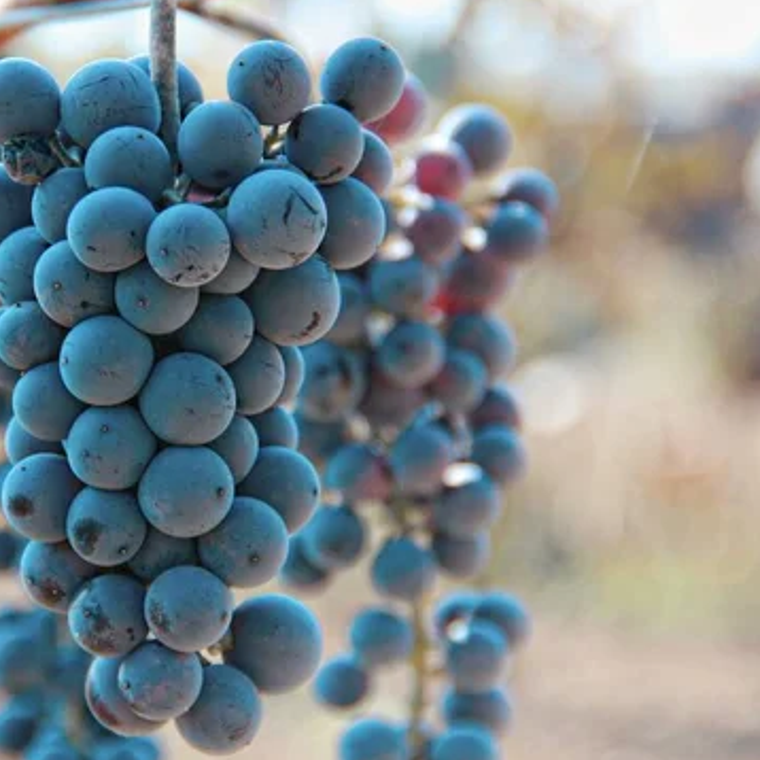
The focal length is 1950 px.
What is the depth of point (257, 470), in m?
0.307
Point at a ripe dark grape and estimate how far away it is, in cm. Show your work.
Pixel: (219, 145)
Opposite edges: (202, 185), (238, 105)
Apparent size = √((238 − 202)² + (185 − 105)²) = 88 px
True size ≈ 1.3 cm
Depth = focal length × true size / apparent size = 1950 × 1.3 / 88 = 28.8 cm
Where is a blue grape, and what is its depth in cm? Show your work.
Pixel: (274, 642)
Opposite edges: (249, 599), (298, 686)
Apparent size = √((298 − 249)² + (686 − 599)²) = 100 px
True size ≈ 1.5 cm
Depth = focal length × true size / apparent size = 1950 × 1.5 / 100 = 29.2 cm
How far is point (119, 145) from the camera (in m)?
0.286
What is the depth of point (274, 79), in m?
0.300
